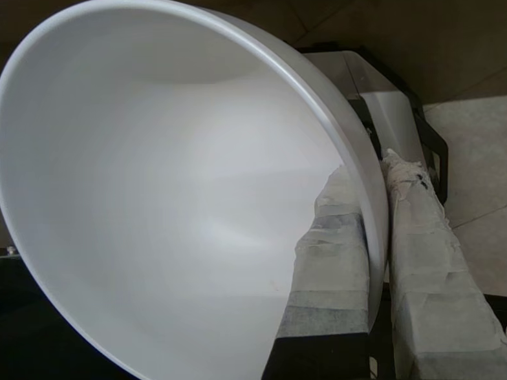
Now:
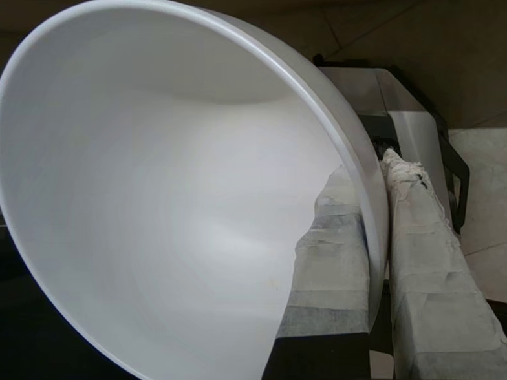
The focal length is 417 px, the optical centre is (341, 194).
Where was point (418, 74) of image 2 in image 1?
[389, 52]
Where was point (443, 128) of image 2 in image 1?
[417, 105]
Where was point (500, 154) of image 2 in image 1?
[477, 125]
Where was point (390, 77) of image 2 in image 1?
[359, 59]
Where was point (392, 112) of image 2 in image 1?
[364, 95]
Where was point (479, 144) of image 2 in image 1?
[455, 117]
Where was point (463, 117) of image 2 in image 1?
[438, 92]
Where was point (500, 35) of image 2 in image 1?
[467, 5]
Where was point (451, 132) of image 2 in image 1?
[426, 107]
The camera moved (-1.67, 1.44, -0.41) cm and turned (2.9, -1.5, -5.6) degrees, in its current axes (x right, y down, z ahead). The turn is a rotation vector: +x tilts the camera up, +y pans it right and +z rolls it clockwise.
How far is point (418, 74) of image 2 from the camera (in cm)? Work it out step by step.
Same point in image 1: (389, 52)
Lens distortion: small
With the camera's turn undone = (389, 52) rotated by (-2.9, 1.5, 5.6) degrees = (412, 80)
Shift in x = 412 - 418 = -6 px, too small to triangulate
Estimated depth ~ 95.8 cm
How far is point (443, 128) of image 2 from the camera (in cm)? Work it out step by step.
Same point in image 1: (417, 105)
Lens distortion: small
With the camera's turn undone = (417, 105) rotated by (-2.9, 1.5, 5.6) degrees = (435, 135)
Shift in x = 435 - 443 = -8 px, too small to triangulate
Estimated depth ~ 84.0 cm
